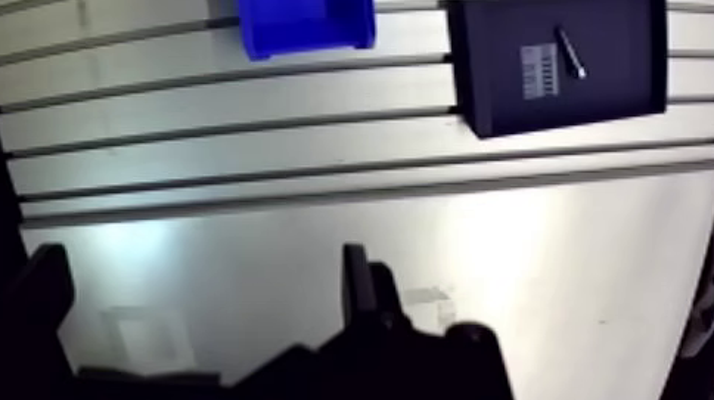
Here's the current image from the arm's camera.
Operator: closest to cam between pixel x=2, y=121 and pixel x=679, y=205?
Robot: pixel x=2, y=121
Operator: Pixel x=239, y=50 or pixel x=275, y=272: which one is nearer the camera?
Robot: pixel x=239, y=50
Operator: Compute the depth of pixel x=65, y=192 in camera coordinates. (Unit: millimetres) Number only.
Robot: 534
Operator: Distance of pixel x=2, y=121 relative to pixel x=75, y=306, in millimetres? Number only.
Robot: 223
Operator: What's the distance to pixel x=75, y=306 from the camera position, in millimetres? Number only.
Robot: 575
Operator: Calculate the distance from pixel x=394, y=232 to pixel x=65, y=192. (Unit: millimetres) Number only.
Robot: 343
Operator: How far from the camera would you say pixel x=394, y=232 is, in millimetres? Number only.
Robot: 562
